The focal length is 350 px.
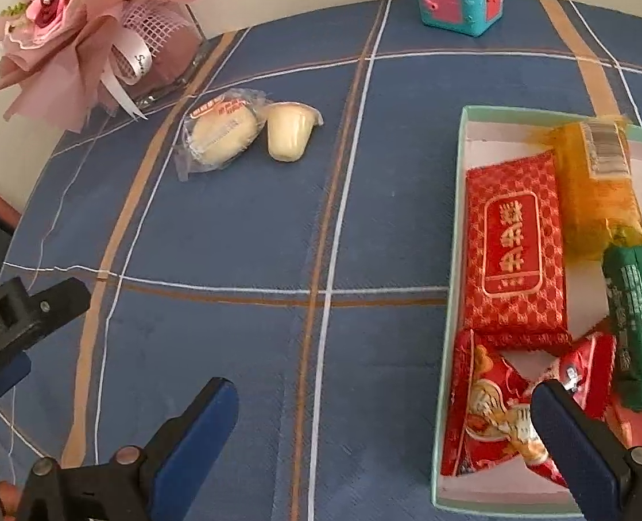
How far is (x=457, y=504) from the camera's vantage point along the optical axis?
12.4 cm

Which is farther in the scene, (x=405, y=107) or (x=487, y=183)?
(x=405, y=107)

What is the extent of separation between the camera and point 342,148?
258mm

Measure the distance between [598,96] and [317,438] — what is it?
1.091 ft

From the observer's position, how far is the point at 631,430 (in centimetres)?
10.1

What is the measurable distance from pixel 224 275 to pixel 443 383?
6.54 inches

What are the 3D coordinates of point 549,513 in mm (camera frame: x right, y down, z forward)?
(94, 112, 99)

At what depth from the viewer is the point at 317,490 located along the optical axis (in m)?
0.165

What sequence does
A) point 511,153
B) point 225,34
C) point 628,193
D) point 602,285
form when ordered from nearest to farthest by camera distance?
1. point 628,193
2. point 602,285
3. point 511,153
4. point 225,34

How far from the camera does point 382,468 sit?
16.1 cm

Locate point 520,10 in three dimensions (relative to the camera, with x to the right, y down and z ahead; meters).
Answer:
(0.213, -0.298, 0.283)

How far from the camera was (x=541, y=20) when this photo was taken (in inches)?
10.49

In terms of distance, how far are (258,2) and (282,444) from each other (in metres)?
0.521

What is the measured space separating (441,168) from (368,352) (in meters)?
0.130

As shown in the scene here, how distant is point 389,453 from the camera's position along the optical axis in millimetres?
163

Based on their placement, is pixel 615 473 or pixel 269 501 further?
pixel 269 501

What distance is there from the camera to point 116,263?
0.974ft

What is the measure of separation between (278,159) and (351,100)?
82mm

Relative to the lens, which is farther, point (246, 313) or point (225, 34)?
point (225, 34)

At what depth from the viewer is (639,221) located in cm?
12.1

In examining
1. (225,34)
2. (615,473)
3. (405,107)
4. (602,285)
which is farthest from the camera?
(225,34)

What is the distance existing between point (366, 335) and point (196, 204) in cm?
18.6

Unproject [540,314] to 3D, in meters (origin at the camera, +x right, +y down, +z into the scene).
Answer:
(0.100, 0.025, 0.139)
